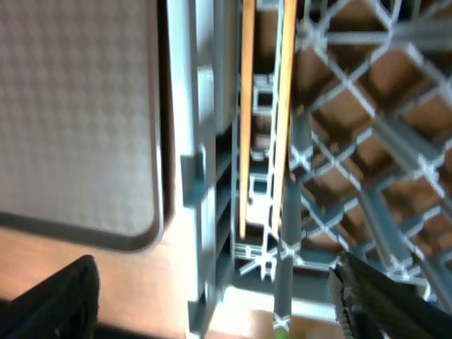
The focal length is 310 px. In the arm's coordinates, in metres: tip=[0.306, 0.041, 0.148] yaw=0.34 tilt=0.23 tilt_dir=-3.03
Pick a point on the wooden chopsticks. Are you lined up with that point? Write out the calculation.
Wooden chopsticks: pixel (283, 113)
Going straight down, the gripper lands at: (255, 143)
Gap right in the image ≈ 0.019 m
Gap up in the image ≈ 0.026 m
Image right, in the arm's axes = (cos(yaw), sin(yaw)) = (cos(0.34), sin(0.34)) = (0.943, 0.333)
Image up, in the arm's axes = (-sin(yaw), cos(yaw)) = (-0.333, 0.943)
Move = gap right * image right + gap up * image up = 0.019 * (0.943, 0.333) + 0.026 * (-0.333, 0.943) = (0.009, 0.031) m
Goal = tip + move = (0.306, 0.041) + (0.009, 0.031) = (0.315, 0.072) m
Length of the move = sqrt(0.009^2 + 0.031^2) = 0.032 m
Lined up (within 0.02 m)? 0.032 >= 0.02, so no
